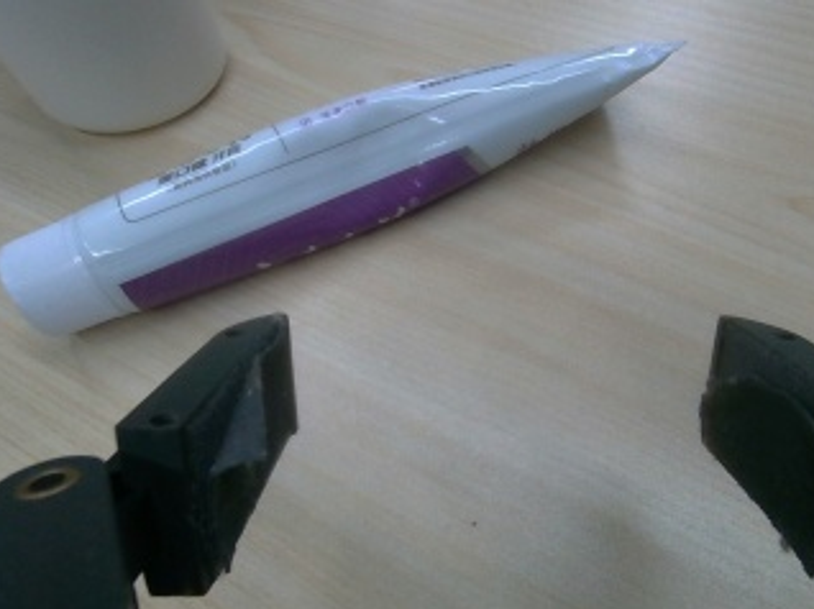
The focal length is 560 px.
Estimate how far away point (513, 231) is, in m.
0.17
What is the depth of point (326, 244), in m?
0.16
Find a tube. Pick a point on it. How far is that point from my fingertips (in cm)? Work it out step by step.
Where the fingertips would meet: pixel (491, 339), depth ≈ 11.2 cm
Tube: pixel (326, 175), depth ≈ 15.3 cm
Ahead = object depth - fingertip depth = 15.3 - 11.2 = 4.1 cm
Right of the fingertips ≈ -4.2 cm
Down from the fingertips ≈ -4.3 cm
Straight-line distance = √(ahead² + right² + down²) = √(4.1² + (-4.2)² + (-4.3)²) = 7.3 cm
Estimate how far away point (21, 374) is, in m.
0.15
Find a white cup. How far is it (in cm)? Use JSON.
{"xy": [113, 62], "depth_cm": 17.3}
